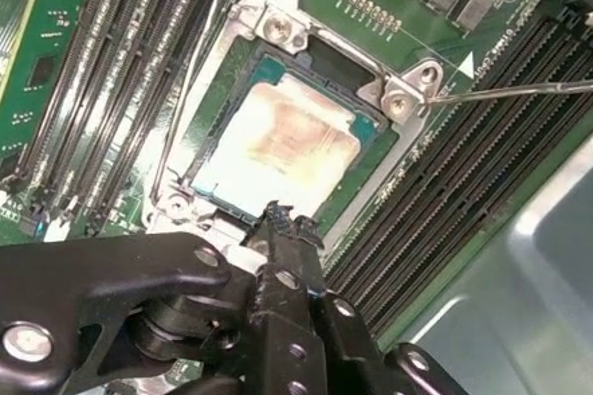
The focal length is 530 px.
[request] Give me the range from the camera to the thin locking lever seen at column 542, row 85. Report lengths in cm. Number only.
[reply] 17.0
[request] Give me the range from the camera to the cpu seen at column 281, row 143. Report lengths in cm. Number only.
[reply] 17.9
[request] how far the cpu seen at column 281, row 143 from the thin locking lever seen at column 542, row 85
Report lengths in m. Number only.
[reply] 0.086
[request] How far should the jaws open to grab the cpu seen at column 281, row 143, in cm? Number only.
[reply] 4.4
